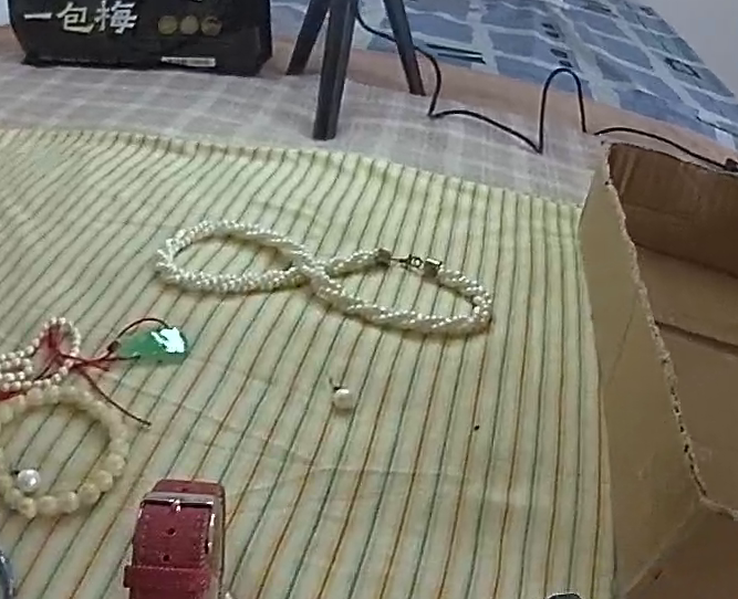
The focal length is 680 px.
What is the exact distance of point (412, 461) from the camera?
249 mm

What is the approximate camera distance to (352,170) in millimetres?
420

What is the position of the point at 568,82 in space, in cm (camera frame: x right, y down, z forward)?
(23.5, -25.3, 73.9)

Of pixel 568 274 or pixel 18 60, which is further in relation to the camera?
pixel 18 60

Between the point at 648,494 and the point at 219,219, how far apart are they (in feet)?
0.846

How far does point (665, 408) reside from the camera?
0.206 m

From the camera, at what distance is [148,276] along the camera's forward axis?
31.5 centimetres

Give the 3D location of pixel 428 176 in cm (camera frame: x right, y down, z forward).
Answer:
(3.9, -7.8, 42.7)

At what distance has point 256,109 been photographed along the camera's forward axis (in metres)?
0.501

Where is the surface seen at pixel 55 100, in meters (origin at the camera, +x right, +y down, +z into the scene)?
(-0.239, -0.167, 0.486)

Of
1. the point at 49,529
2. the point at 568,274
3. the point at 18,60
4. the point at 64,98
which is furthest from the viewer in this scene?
the point at 18,60

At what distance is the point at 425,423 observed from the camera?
0.265 meters

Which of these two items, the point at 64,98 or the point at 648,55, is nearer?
the point at 64,98

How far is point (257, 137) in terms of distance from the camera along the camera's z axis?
1.492 feet

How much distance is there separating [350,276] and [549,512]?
15.5 centimetres

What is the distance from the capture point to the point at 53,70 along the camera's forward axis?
21.55 inches

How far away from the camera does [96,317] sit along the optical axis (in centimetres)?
28.9

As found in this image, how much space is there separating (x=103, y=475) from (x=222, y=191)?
210 mm

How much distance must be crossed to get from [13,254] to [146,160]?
4.83 inches

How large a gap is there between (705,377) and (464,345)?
0.128 metres

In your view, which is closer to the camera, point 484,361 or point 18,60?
point 484,361

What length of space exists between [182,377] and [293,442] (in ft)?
0.182

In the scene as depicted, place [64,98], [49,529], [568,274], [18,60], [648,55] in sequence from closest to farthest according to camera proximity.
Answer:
[49,529], [568,274], [64,98], [18,60], [648,55]
